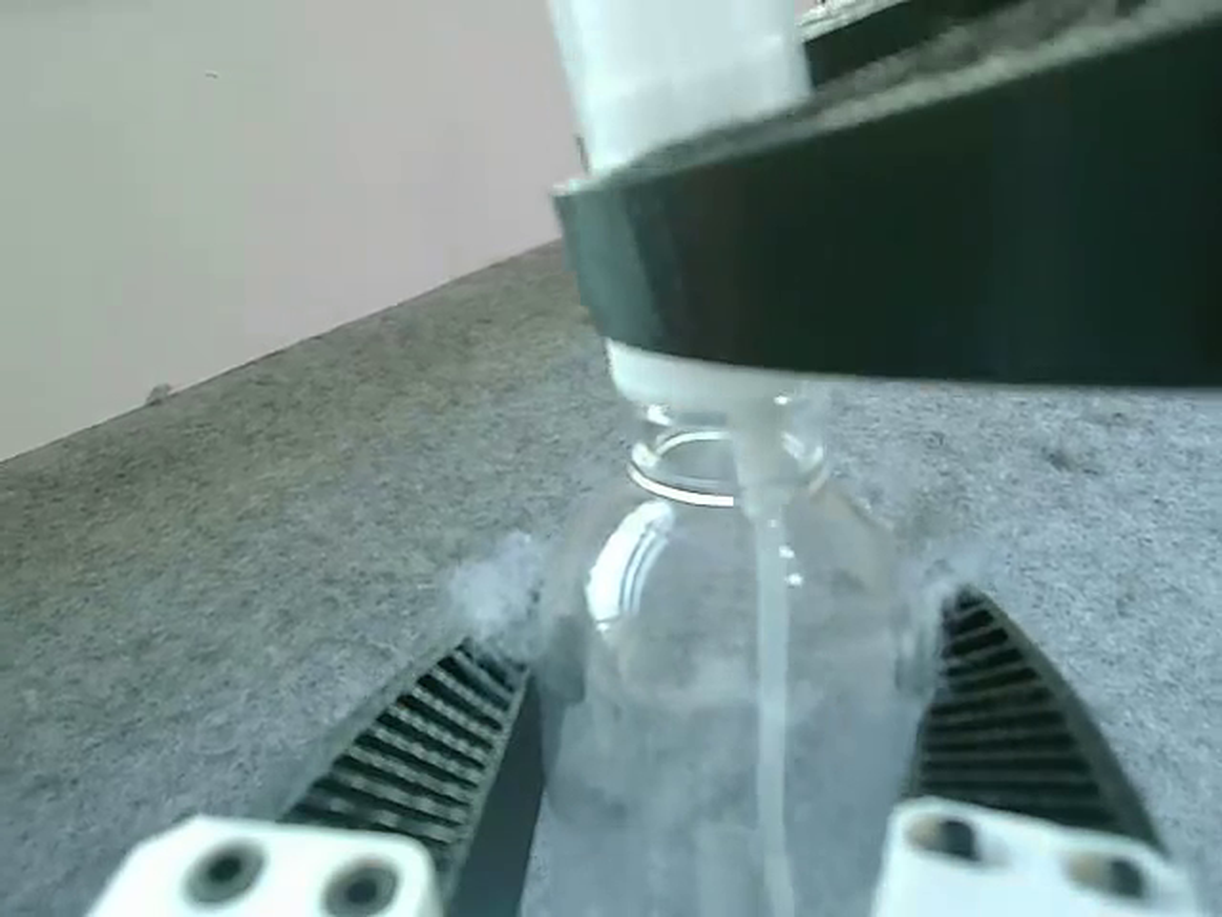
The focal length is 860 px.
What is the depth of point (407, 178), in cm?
53.4
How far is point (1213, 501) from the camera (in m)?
0.342
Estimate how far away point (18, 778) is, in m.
0.267
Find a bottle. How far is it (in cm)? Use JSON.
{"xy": [690, 600], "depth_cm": 10.5}
